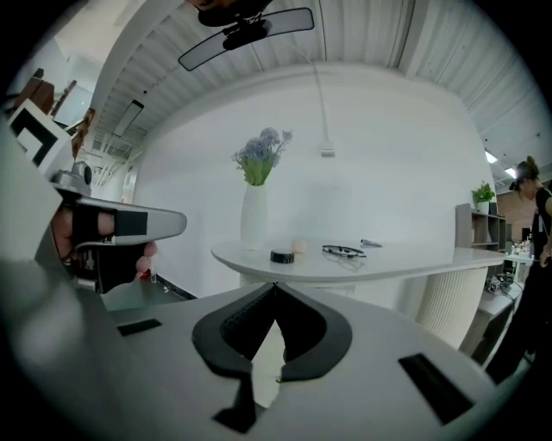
### camera to pixel (378, 223) longer than camera to pixel (212, 243)?
No.

### camera to pixel (309, 228) longer than camera to pixel (159, 214)?
Yes.

### camera to pixel (172, 261) longer than camera to pixel (250, 108)?
Yes.

### How much distance separates the camera from pixel (211, 260)? Answer in millimetres.
979 mm.

### How distant is pixel (211, 260) from pixel (378, 223)? Answer in millimetres.
1219 mm.

### Distance from pixel (309, 228) to pixel (250, 108)? Answer in millimetres.
1188 mm.

